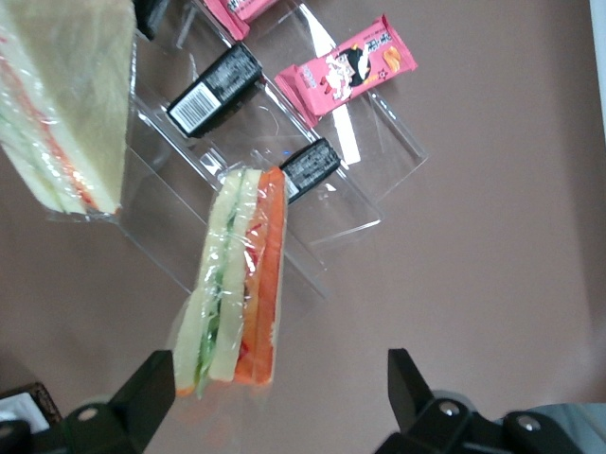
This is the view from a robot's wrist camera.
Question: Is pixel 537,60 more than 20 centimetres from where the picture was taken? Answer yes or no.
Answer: yes

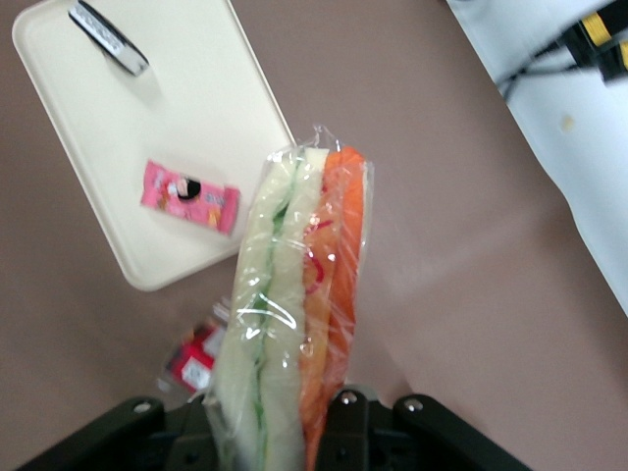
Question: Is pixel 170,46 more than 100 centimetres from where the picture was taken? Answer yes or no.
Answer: no

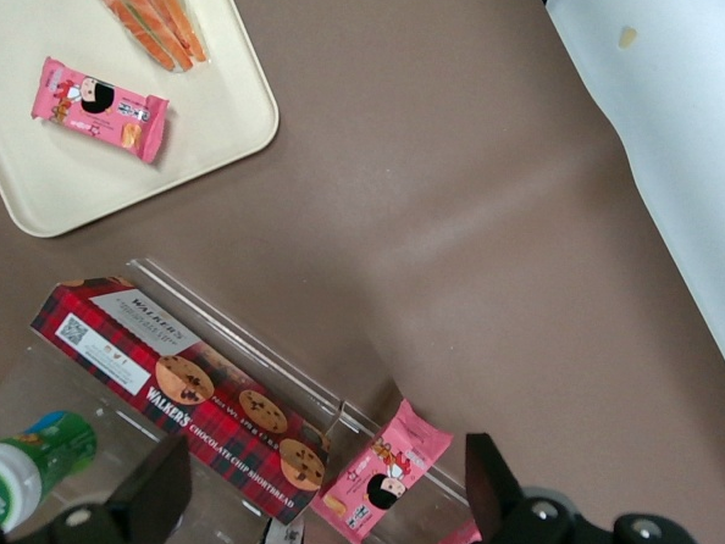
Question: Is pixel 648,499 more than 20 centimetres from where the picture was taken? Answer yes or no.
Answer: yes

